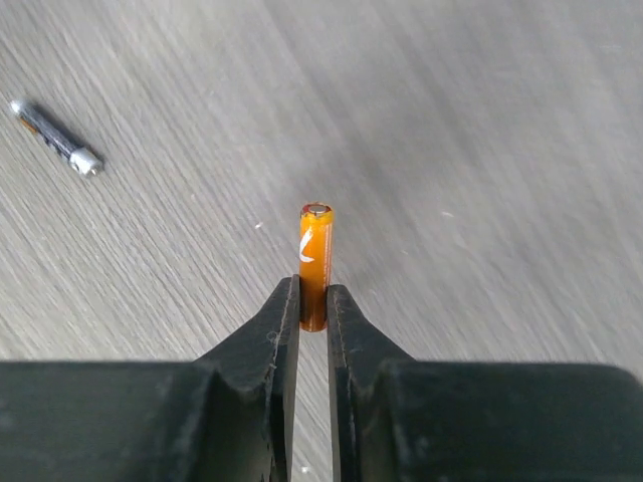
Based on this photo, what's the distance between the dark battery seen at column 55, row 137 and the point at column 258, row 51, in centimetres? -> About 9.8 centimetres
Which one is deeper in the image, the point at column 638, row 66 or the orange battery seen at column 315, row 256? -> The point at column 638, row 66
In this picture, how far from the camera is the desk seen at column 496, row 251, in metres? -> About 0.198 metres
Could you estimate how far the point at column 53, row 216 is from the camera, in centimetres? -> About 20.1 centimetres
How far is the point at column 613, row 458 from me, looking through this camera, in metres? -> About 0.030 metres
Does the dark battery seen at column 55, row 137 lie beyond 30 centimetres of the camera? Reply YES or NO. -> NO
